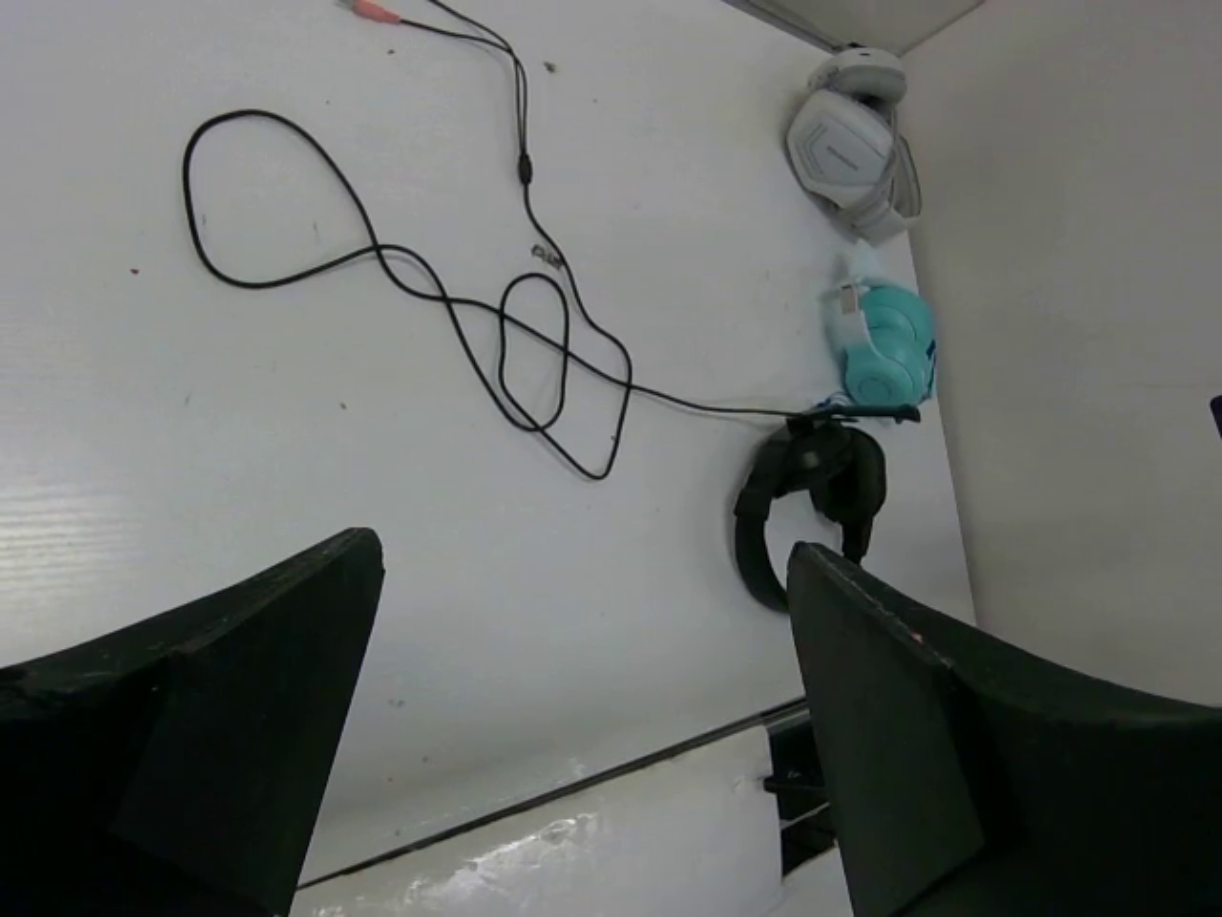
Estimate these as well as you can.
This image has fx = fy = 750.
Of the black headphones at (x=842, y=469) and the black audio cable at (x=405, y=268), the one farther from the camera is the black headphones.
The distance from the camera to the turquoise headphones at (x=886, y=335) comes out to 75.9 centimetres.
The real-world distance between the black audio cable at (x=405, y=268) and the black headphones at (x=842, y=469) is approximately 40.7 centimetres.
